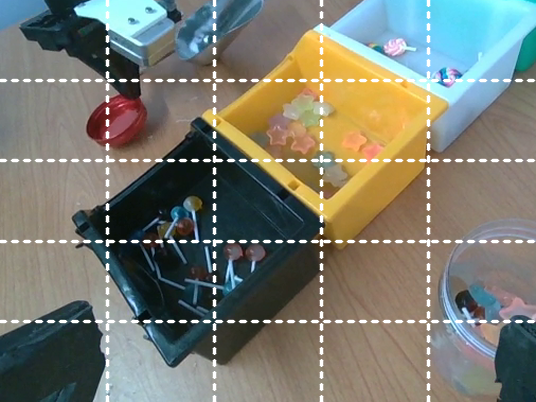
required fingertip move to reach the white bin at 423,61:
11.9 cm right / 0.6 cm up / 35.5 cm forward
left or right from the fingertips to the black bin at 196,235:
left
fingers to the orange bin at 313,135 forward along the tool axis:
29.9 cm
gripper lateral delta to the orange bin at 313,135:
0.8 cm right
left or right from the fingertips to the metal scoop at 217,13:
left
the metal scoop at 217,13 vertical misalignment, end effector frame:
4.6 cm up
